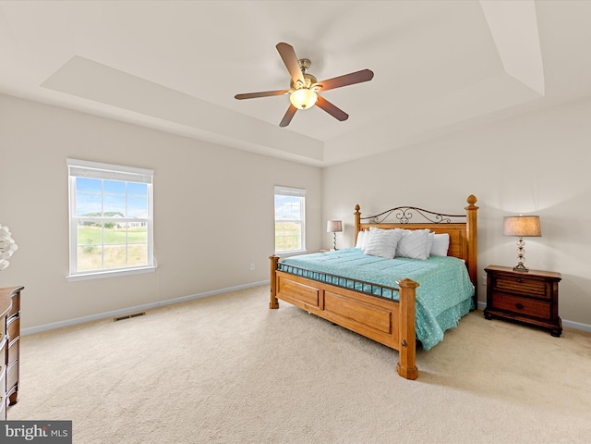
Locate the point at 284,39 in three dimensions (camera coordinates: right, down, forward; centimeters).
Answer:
(-10, -166, 226)

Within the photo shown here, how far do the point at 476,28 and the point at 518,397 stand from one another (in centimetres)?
292

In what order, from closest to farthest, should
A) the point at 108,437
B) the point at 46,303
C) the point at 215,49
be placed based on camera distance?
the point at 108,437
the point at 215,49
the point at 46,303

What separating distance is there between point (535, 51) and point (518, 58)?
19 cm

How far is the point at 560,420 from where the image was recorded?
1.55 meters

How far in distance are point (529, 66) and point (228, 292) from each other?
4799 millimetres

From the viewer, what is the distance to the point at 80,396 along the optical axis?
1.78 metres

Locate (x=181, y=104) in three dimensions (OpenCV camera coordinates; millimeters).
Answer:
(-1540, -1590, 3344)

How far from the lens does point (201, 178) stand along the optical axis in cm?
407

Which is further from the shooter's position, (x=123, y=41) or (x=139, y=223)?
(x=139, y=223)

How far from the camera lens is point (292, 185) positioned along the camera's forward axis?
5.32 m

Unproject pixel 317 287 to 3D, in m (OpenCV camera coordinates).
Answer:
(0.26, 0.77, 2.92)

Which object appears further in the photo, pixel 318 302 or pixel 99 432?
pixel 318 302

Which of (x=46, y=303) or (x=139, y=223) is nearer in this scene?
(x=46, y=303)

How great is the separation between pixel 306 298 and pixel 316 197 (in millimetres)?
3167

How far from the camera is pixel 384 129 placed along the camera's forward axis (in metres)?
4.24

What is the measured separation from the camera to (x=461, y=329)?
2822mm

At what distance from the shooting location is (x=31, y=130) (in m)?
2.80

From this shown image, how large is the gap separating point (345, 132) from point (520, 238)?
317cm

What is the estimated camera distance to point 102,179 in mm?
3262

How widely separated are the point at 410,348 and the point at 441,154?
3213 mm

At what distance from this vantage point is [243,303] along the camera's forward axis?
12.3 feet

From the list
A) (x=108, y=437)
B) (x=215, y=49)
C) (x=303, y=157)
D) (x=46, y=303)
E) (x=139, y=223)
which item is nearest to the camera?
(x=108, y=437)
